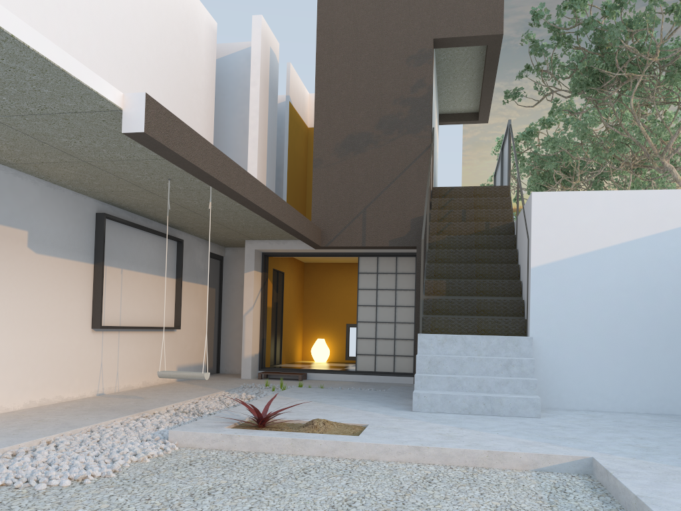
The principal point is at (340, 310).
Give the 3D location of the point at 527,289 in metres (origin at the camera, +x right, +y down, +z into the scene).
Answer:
(2.00, -0.23, 6.27)

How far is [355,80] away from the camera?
28.6ft

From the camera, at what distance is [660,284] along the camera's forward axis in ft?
19.3

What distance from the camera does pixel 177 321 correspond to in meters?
8.35

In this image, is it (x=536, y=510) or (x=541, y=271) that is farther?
(x=541, y=271)

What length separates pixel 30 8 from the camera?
5458 millimetres

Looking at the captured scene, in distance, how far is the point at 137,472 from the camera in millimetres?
3454

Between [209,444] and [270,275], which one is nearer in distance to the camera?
[209,444]

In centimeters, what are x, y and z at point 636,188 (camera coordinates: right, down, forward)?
(662, -274, 1315)

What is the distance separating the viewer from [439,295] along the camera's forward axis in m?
6.96

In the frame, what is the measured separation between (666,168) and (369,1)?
4.82 meters

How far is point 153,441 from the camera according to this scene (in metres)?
4.27

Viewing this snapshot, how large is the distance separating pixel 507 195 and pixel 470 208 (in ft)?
2.01

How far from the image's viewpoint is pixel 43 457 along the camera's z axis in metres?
3.65

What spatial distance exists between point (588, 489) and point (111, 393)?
538 centimetres

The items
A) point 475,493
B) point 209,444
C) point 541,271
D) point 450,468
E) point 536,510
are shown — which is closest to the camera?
point 536,510

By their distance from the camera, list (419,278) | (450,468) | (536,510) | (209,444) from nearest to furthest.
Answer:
(536,510) → (450,468) → (209,444) → (419,278)

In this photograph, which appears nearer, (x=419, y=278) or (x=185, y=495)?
(x=185, y=495)

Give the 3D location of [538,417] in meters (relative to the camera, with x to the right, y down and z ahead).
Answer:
(1.80, 0.97, 5.33)

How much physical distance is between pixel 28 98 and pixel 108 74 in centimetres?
347

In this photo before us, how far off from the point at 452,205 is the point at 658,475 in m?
5.71

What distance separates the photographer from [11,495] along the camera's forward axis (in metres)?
2.94

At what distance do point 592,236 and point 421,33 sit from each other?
14.4ft
